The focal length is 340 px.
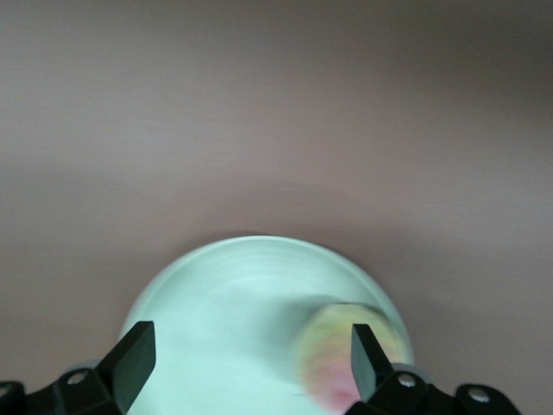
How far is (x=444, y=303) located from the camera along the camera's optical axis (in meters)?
0.271

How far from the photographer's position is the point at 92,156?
279mm

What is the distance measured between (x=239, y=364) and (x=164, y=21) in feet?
0.954

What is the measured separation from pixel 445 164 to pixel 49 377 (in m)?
0.383

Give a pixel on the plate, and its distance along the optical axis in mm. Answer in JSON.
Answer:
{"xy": [233, 299], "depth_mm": 276}

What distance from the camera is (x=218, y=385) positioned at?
28.1 cm

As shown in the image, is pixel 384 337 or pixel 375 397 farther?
pixel 384 337

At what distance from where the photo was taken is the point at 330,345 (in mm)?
222

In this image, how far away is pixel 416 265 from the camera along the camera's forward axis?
0.891 feet

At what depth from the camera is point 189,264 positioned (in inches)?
10.44

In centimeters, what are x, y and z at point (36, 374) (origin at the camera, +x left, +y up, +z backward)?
(21.2, -14.5, -29.0)

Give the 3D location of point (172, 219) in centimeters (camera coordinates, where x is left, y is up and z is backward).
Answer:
(8.9, -0.9, -27.9)

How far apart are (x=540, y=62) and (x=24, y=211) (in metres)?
0.442

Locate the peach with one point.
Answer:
[346,359]

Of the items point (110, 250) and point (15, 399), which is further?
point (110, 250)

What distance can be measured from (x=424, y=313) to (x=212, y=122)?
0.768 ft

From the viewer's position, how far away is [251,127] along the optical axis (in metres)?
0.274

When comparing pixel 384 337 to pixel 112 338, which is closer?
pixel 384 337

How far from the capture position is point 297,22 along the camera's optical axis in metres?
0.269
